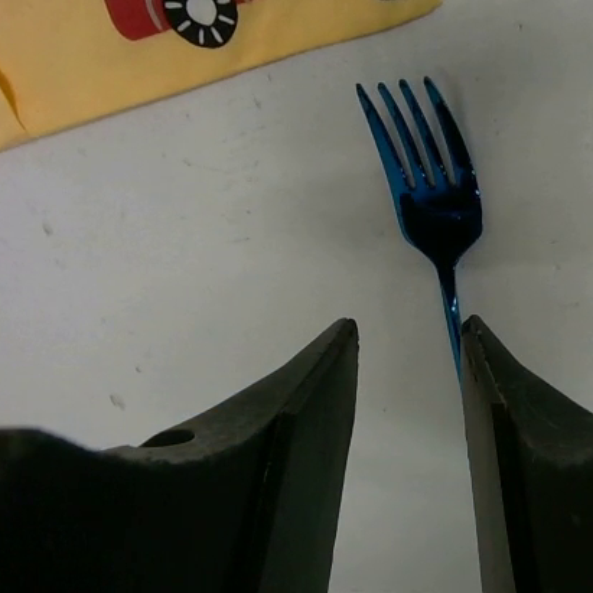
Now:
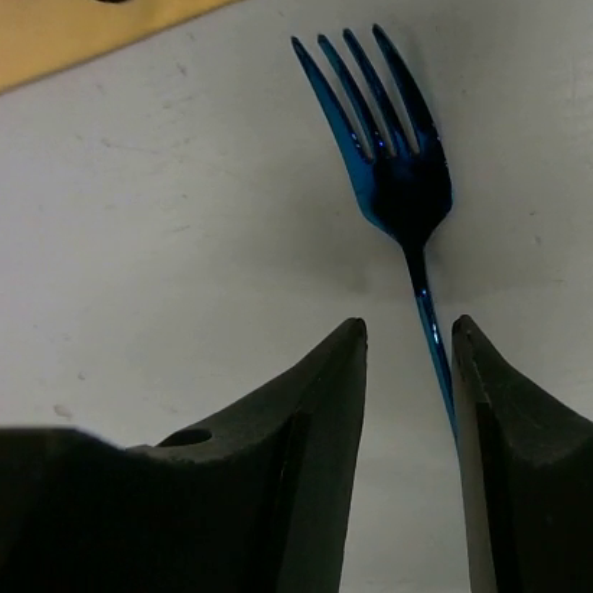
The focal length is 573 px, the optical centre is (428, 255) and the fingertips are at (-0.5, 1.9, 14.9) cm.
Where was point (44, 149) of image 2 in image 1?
[133, 165]
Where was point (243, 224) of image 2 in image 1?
[296, 239]
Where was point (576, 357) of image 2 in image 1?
[591, 376]
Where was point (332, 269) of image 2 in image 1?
[372, 283]
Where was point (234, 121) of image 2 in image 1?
[298, 150]
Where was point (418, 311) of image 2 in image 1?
[446, 326]
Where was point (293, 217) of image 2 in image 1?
[342, 235]
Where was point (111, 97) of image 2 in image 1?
[196, 124]
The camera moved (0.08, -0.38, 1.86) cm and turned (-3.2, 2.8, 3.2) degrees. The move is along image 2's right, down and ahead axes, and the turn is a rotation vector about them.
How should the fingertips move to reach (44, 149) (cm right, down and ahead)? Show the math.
In image 1: (133, 165)
Lens distortion: small
With the camera's turn undone = (133, 165) rotated by (3.2, -2.8, -3.2) degrees = (88, 147)
Parallax in x = 88 − 44 = 44 px
Pixels from centre = 88 − 428 = -340 px
Depth = (focal length × move right − pixels from centre × move ahead) / parallax = (573 × 0.08 − (-340) × 1.86) / 44 = (45.84 − (-632.4)) / 44 = 678.24 / 44 = 15.4 cm
Right of the camera ≈ -10.5 cm
Down from the camera ≈ -2.9 cm
Offset = (right, down, depth) − fingertips = (-10.5, -2.9, 15.4) − (-0.5, 1.9, 14.9) = (-10.0, -4.8, 0.5) cm
Between the fingers? no
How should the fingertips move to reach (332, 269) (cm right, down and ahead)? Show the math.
In image 1: (372, 283)
Lens distortion: small
With the camera's turn undone = (372, 283) rotated by (3.2, -2.8, -3.2) degrees = (344, 255)
Parallax in y = 255 − 269 = -14 px
Pixels from centre = 255 − 255 = 0 px
Depth = (focal length × move down − pixels from centre × move ahead) / parallax = (573 × (-0.38) − 0 × 1.86) / (-14) = (-217.74 − 0) / (-14) = -217.74 / (-14) = 15.6 cm
Right of the camera = (x − centre x) × depth / focal length = (332 − 428) × 15.6 / 573 = -2.6 cm
Down from the camera = (y − centre y) × depth / focal length = (269 − 255) × 15.6 / 573 = 0.4 cm
Offset = (right, down, depth) − fingertips = (-2.6, 0.4, 15.6) − (-0.5, 1.9, 14.9) = (-2.1, -1.5, 0.7) cm
Between the fingers? no
